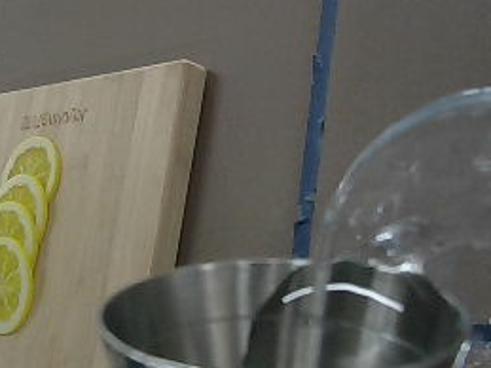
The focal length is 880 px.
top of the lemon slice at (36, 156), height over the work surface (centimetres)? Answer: 2.0 centimetres.
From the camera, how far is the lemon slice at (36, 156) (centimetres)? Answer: 56.7 centimetres.
